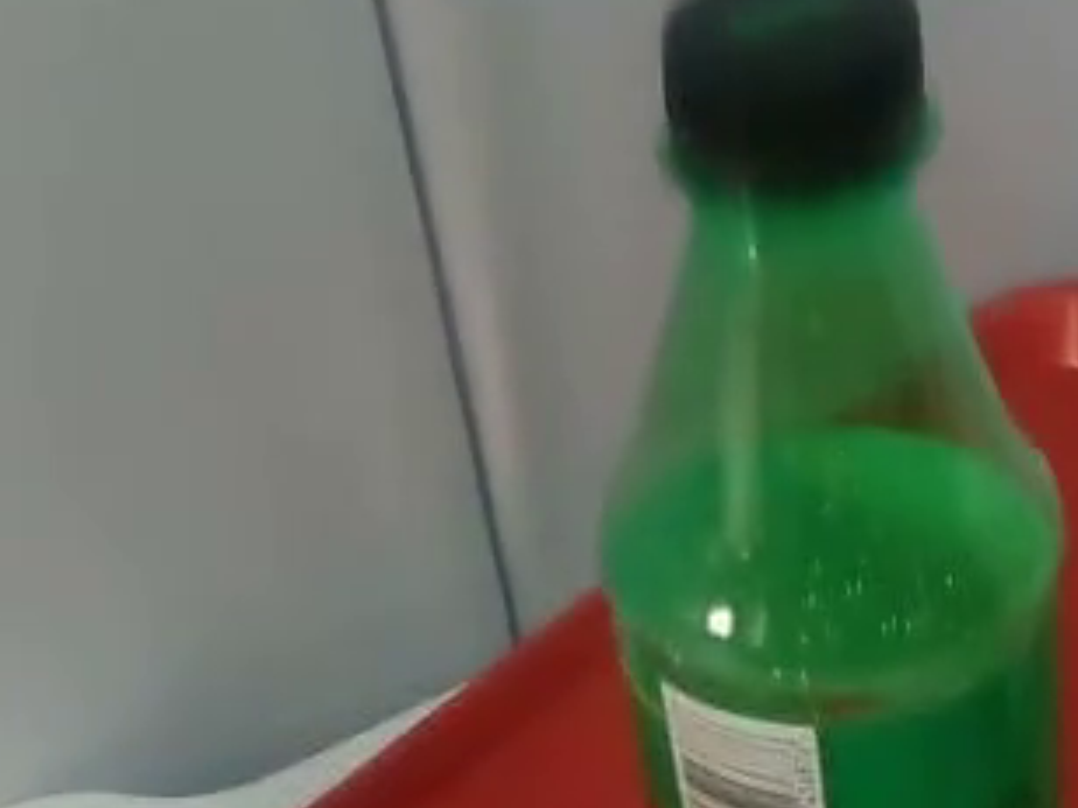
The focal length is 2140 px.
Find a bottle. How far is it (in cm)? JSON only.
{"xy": [834, 519], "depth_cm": 27.1}
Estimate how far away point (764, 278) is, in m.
0.253
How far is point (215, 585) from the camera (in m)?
0.508
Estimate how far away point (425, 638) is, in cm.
54.5
